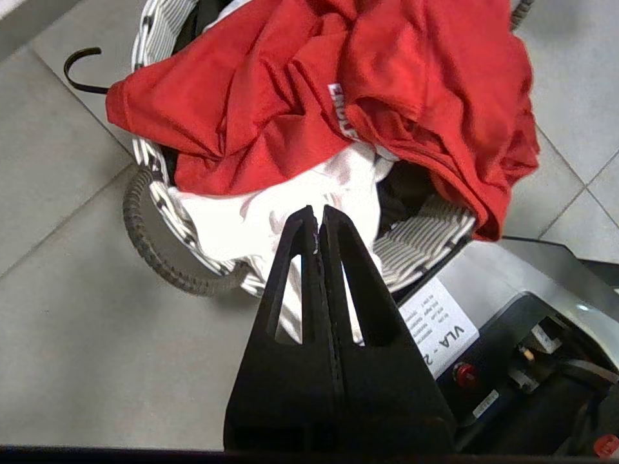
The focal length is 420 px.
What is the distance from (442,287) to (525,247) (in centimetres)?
13.1

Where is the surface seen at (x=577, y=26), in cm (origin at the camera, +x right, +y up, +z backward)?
(52.2, 40.3, -87.6)

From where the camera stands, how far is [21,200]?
0.609 m

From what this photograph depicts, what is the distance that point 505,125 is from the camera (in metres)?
0.354

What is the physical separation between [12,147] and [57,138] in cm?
6.5

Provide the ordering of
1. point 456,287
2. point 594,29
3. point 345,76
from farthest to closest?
1. point 594,29
2. point 456,287
3. point 345,76

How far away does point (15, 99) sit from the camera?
0.608 metres

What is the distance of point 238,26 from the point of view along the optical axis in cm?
35.8

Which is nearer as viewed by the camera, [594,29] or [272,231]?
[272,231]

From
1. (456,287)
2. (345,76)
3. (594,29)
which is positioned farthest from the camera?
(594,29)

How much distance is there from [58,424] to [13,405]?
0.070 metres

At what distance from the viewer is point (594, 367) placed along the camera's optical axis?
45.6 centimetres

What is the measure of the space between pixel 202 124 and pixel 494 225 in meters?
0.303

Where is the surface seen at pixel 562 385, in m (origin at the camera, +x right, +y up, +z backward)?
(0.258, -0.158, -0.452)

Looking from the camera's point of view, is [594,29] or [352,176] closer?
[352,176]

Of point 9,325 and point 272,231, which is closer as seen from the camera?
point 272,231

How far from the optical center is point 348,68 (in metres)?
0.340

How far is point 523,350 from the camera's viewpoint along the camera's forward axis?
54.9 cm

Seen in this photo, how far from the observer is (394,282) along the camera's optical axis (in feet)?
1.364

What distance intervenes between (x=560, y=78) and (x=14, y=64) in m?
0.964

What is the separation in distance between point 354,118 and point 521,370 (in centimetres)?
40.2

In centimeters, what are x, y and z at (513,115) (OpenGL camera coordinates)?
(16.3, 9.4, -35.6)

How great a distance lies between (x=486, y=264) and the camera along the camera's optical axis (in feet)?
1.767
